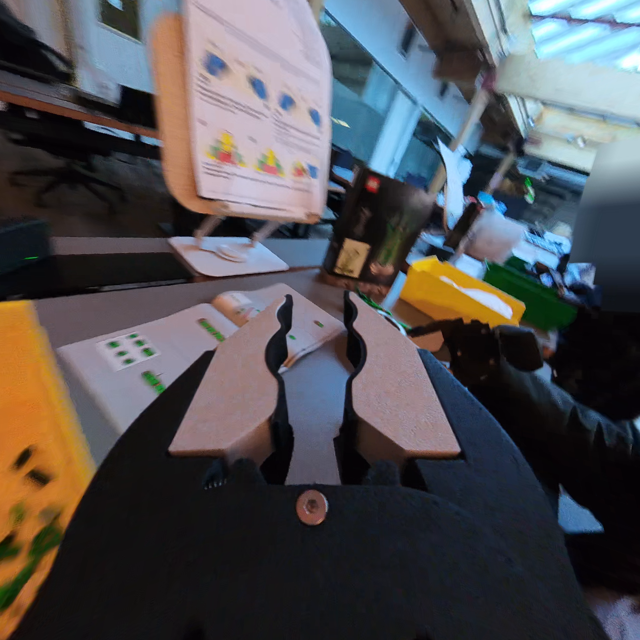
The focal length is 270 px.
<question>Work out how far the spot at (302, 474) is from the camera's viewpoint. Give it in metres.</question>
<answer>0.278 m</answer>
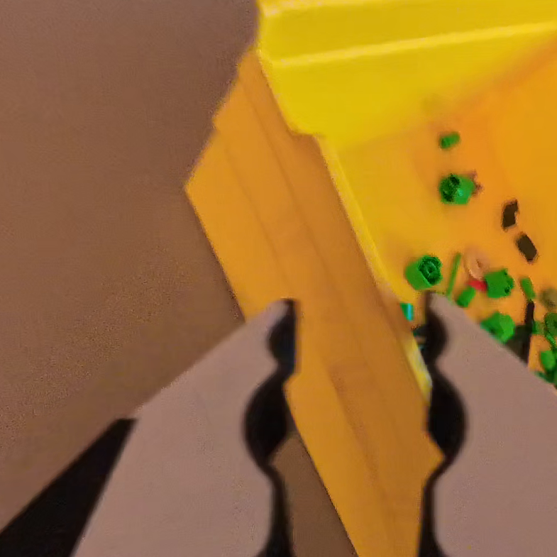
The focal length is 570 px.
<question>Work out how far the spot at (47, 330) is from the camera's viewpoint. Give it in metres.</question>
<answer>0.200 m</answer>
